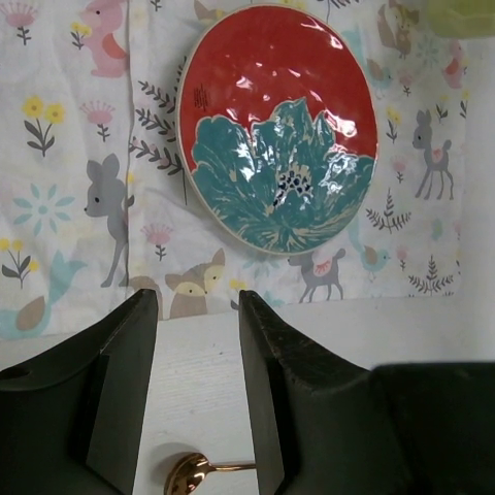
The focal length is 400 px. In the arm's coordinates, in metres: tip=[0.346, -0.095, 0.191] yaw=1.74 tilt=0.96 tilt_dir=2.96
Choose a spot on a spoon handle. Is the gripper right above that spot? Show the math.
Spoon handle: pixel (223, 468)
Where the gripper would land: (101, 272)
Offset right in the picture ≈ 0.108 m
Offset up in the picture ≈ -0.185 m
Picture right, in the arm's axes = (cos(yaw), sin(yaw)) = (cos(1.74), sin(1.74)) = (-0.168, 0.986)
Picture up, in the arm's axes = (-sin(yaw), cos(yaw)) = (-0.986, -0.168)
Move = offset right * picture right + offset up * picture up = 0.108 * (-0.168, 0.986) + (-0.185) * (-0.986, -0.168) = (0.164, 0.138) m
New position = tip + move = (0.346, -0.095) + (0.164, 0.138) = (0.510, 0.043) m
Distance to move = sqrt(0.164^2 + 0.138^2) = 0.214 m
Lined up (within 0.02 m)? 0.214 >= 0.02, so no
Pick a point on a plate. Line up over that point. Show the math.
Plate: pixel (277, 133)
Where the gripper would land: (101, 272)
Offset right in the picture ≈ 0.156 m
Offset up in the picture ≈ 0.122 m
Picture right, in the arm's axes = (cos(yaw), sin(yaw)) = (cos(1.74), sin(1.74)) = (-0.168, 0.986)
Picture up, in the arm's axes = (-sin(yaw), cos(yaw)) = (-0.986, -0.168)
Move = offset right * picture right + offset up * picture up = 0.156 * (-0.168, 0.986) + 0.122 * (-0.986, -0.168) = (-0.146, 0.133) m
New position = tip + move = (0.346, -0.095) + (-0.146, 0.133) = (0.200, 0.038) m
Distance to move = sqrt((-0.146)^2 + 0.133^2) = 0.197 m
Lined up to begin with (within 0.02 m)? 0.197 >= 0.02, so no
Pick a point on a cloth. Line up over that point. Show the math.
Cloth: pixel (65, 190)
Where the gripper would land: (101, 272)
Offset right in the picture ≈ -0.027 m
Offset up in the picture ≈ 0.061 m
Picture right, in the arm's axes = (cos(yaw), sin(yaw)) = (cos(1.74), sin(1.74)) = (-0.168, 0.986)
Picture up, in the arm's axes = (-sin(yaw), cos(yaw)) = (-0.986, -0.168)
Move = offset right * picture right + offset up * picture up = -0.027 * (-0.168, 0.986) + 0.061 * (-0.986, -0.168) = (-0.056, -0.037) m
New position = tip + move = (0.346, -0.095) + (-0.056, -0.037) = (0.290, -0.132) m
Distance to move = sqrt((-0.056)^2 + (-0.037)^2) = 0.067 m
Lined up to begin with (within 0.02 m)? 0.067 >= 0.02, so no
